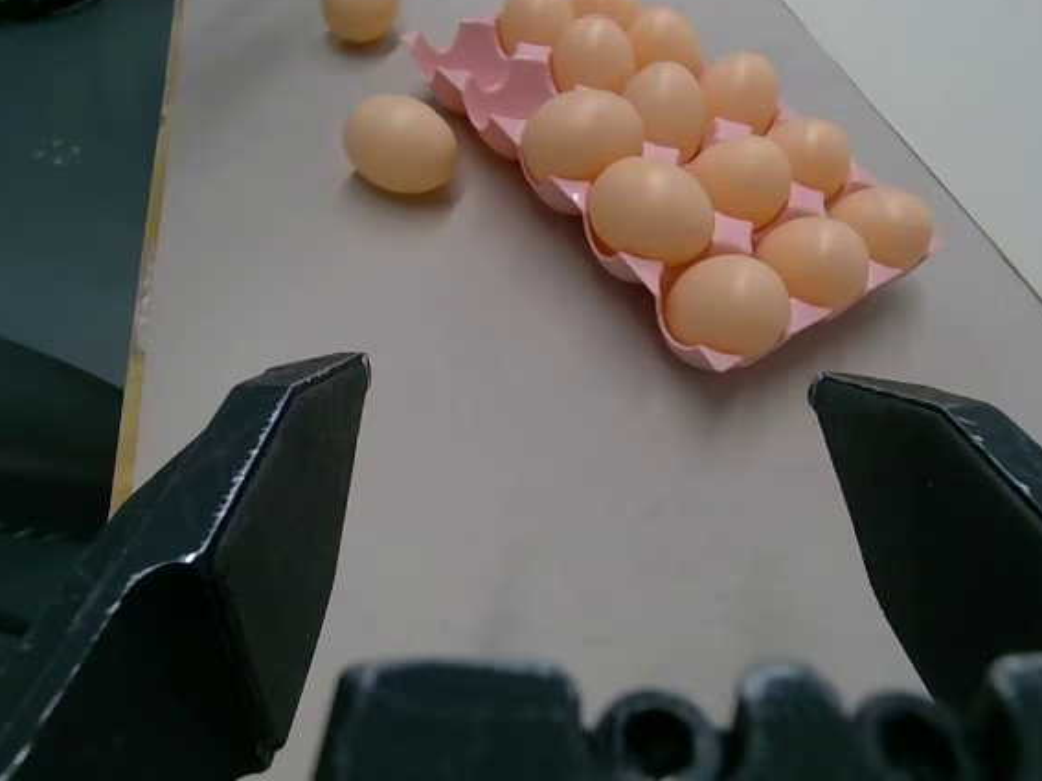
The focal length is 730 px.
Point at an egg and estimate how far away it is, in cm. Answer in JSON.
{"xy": [649, 210], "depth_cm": 26.1}
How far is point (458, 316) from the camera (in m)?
0.273
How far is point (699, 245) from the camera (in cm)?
26.3
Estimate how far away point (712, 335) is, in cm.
24.7
